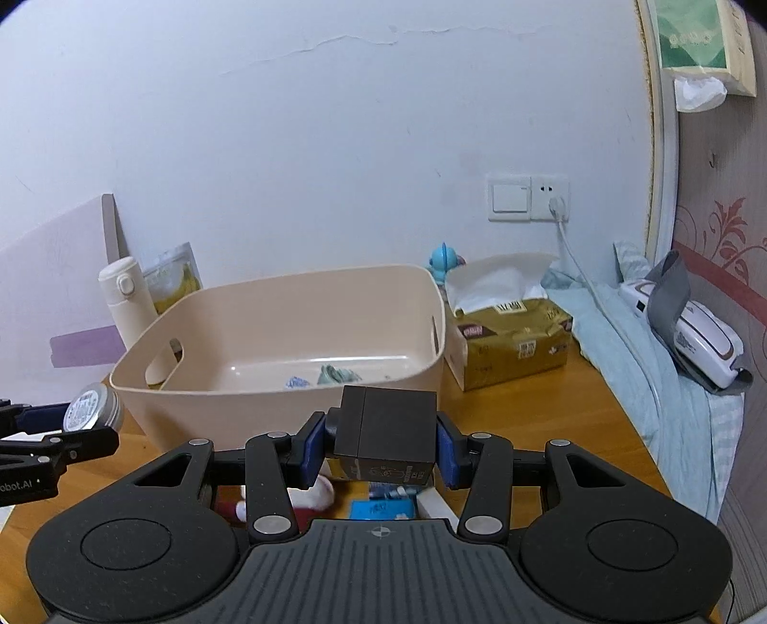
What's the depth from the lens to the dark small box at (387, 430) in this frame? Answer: 4.8 inches
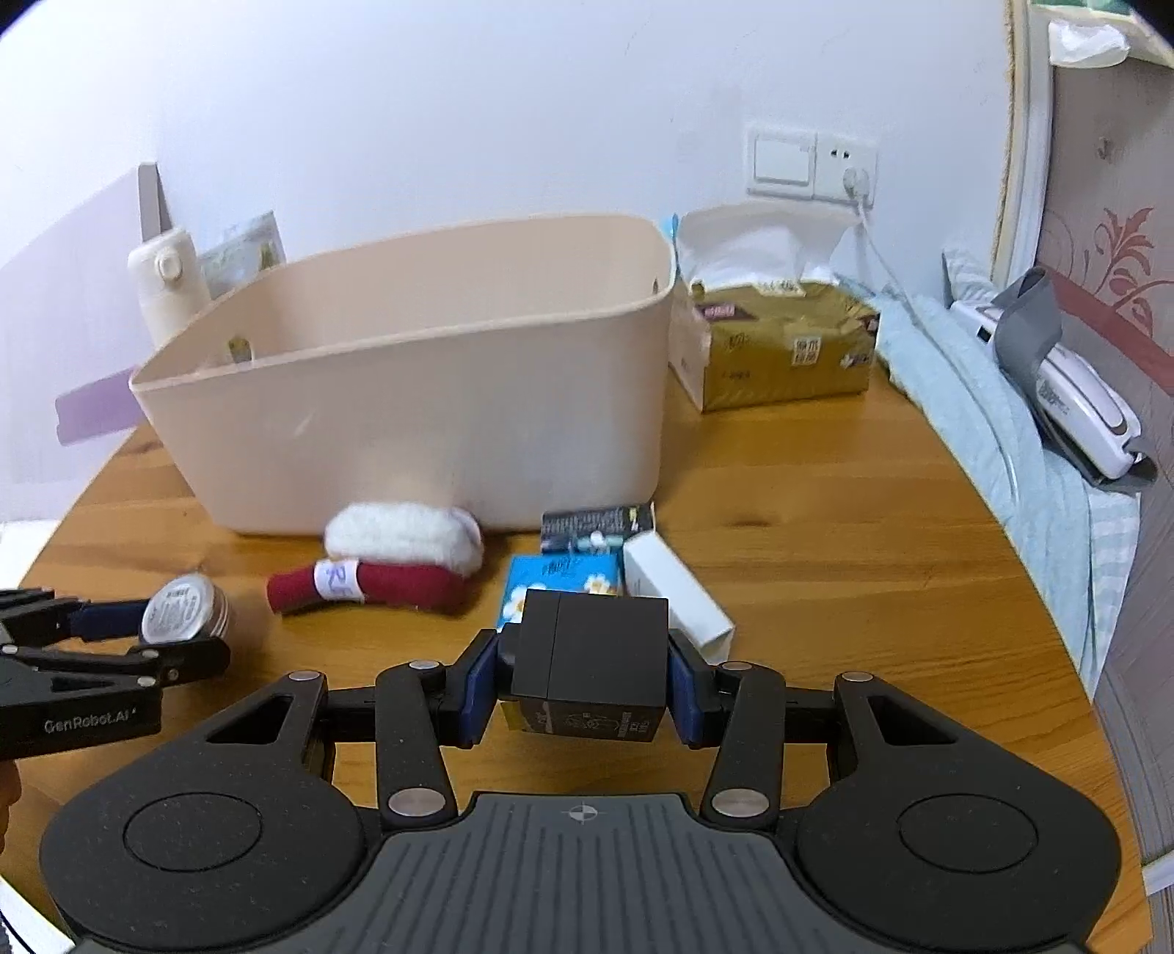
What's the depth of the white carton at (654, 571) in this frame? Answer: 8.3 inches
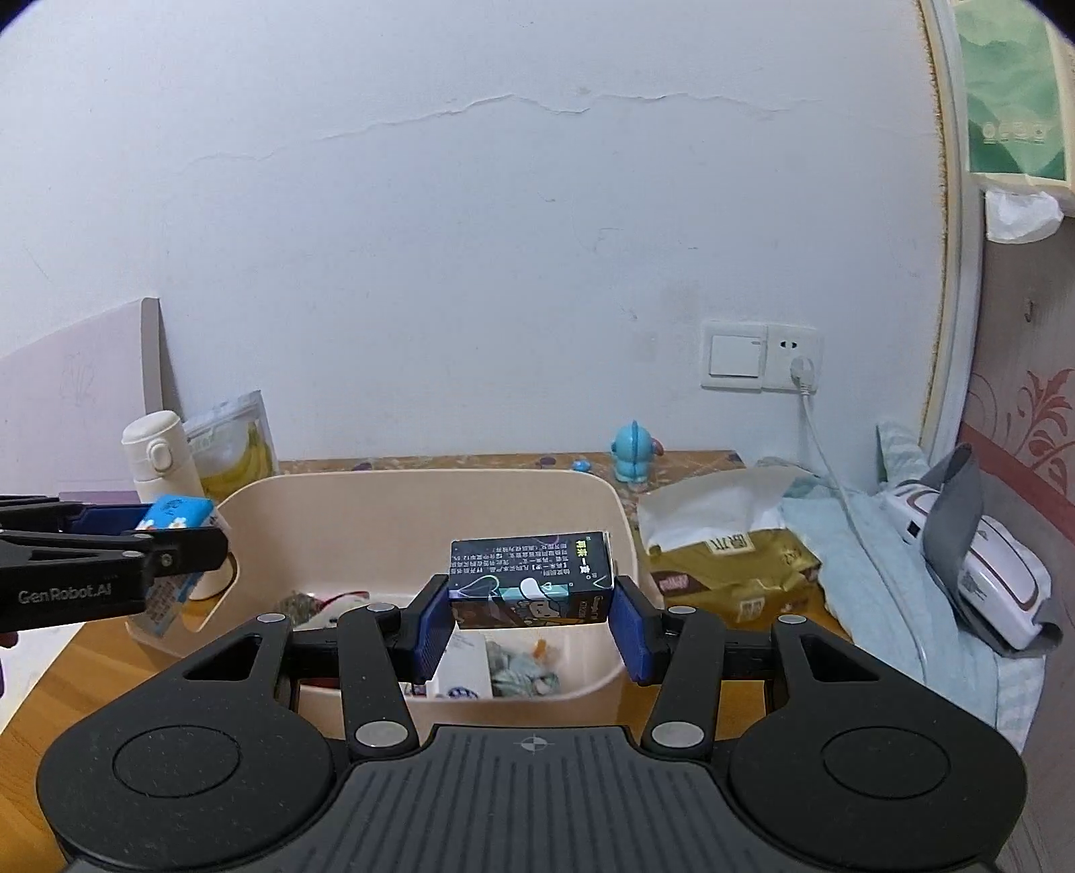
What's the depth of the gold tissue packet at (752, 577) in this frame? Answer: 12.5 inches
